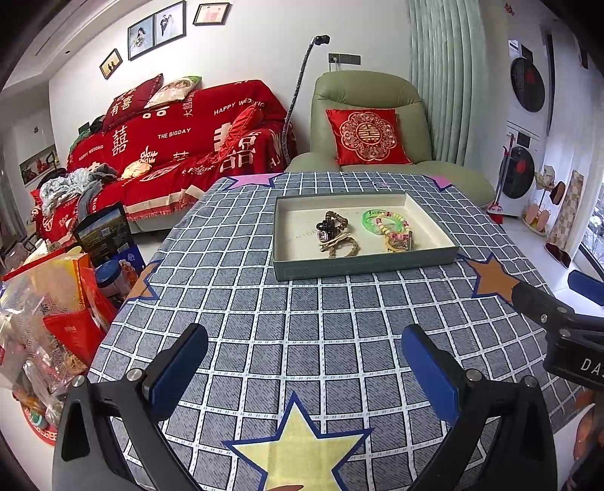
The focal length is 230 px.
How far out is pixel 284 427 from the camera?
0.17 metres

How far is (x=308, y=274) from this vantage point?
31.5cm

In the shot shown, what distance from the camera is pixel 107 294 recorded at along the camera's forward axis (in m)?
0.42

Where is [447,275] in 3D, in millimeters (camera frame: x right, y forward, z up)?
(221, 311, -25)

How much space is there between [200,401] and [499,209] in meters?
1.95

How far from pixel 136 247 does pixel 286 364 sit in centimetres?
61.5

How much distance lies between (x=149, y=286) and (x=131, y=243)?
39.1cm

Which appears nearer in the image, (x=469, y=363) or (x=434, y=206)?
(x=469, y=363)

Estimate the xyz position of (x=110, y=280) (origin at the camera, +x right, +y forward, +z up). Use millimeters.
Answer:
(-472, 418, -52)

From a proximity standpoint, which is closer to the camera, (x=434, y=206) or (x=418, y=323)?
(x=418, y=323)

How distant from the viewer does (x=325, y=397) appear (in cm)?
19.3

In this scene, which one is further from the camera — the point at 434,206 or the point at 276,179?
the point at 276,179

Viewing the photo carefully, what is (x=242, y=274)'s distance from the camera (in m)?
0.34

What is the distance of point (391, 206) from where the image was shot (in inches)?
19.19

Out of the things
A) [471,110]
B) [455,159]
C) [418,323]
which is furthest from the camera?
[455,159]

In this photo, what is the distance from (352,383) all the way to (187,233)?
41.2cm

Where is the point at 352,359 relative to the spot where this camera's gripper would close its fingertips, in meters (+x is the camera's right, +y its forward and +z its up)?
(0.050, 0.095, -0.071)

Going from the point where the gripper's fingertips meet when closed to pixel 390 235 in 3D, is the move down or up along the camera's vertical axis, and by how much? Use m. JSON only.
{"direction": "up", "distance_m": 0.074}

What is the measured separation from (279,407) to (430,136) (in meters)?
1.69

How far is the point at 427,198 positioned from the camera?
1.752ft

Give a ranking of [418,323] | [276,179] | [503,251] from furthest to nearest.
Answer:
[276,179], [503,251], [418,323]

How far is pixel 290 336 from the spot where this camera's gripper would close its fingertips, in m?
0.13

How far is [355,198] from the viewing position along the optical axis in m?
0.47

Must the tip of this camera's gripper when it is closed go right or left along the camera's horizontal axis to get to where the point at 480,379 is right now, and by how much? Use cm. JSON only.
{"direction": "right", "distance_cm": 6.4}

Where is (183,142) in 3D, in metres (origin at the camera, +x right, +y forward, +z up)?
(-0.918, 1.428, 0.880)

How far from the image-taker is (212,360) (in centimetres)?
22.7

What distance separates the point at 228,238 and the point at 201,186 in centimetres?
83.1
